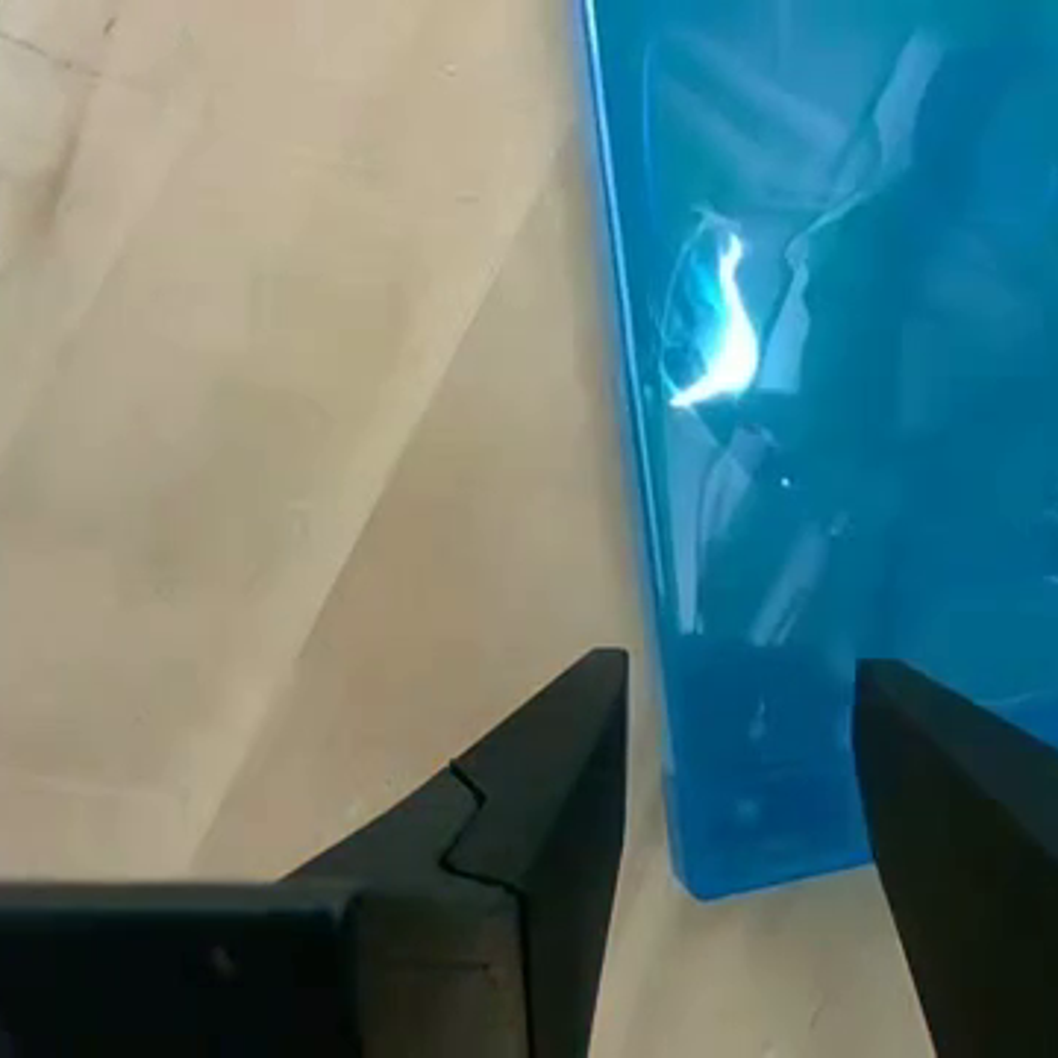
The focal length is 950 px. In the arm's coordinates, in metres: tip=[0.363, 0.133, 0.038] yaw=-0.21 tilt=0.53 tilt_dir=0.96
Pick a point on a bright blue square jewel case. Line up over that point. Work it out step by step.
Bright blue square jewel case: pixel (1024, 412)
Spot straight below the gripper: (703, 695)
Error right in the picture ≈ 0.050 m
Error up in the picture ≈ 0.042 m
Picture right, in the arm's axes = (cos(yaw), sin(yaw)) = (cos(-0.21), sin(-0.21)) = (0.978, -0.208)
Picture up, in the arm's axes = (-sin(yaw), cos(yaw)) = (0.208, 0.978)
Move = error right × picture right + error up × picture up = 0.050 × (0.978, -0.208) + 0.042 × (0.208, 0.978) = (0.058, 0.031) m
New position = tip + move = (0.363, 0.133) + (0.058, 0.031) = (0.421, 0.164) m
Distance to move = √(0.058² + 0.031²) = 0.066 m
Lined up before the move (within 0.02 m)? 0.066 ≥ 0.02, so no
